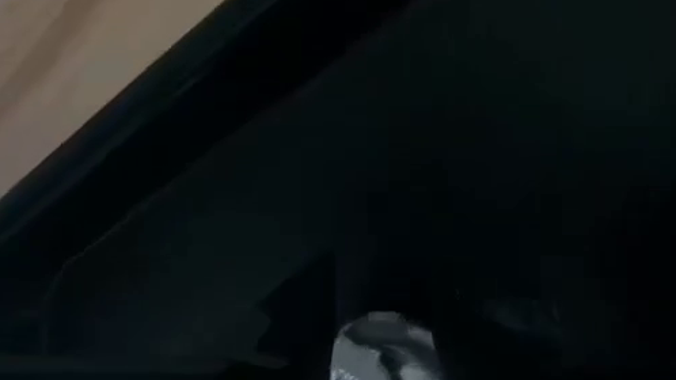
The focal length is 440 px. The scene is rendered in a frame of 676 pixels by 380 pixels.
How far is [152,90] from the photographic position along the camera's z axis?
12.3 centimetres

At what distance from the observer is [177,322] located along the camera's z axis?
14.1cm

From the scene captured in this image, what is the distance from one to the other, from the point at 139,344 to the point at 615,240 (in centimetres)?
14.8

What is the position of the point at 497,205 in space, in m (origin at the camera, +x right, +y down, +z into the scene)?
(0.044, 0.004, 0.119)

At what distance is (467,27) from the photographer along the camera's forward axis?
0.368 ft

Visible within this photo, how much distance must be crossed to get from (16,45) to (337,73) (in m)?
0.096

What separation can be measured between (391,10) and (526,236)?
0.231ft

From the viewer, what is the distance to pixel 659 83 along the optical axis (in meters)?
0.107

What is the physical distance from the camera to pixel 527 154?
11.5 cm

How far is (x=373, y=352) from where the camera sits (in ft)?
0.395

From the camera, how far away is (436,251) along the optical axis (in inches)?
4.86

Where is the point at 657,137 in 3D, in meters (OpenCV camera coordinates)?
(0.081, -0.013, 0.109)

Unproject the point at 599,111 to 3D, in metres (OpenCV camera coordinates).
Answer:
(0.067, -0.020, 0.110)

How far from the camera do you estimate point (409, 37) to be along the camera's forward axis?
115 mm

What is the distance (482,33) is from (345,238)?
66 mm

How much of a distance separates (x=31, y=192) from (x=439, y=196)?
4.75 inches

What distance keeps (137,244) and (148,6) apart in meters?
0.071

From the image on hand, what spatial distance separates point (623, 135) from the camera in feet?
0.362
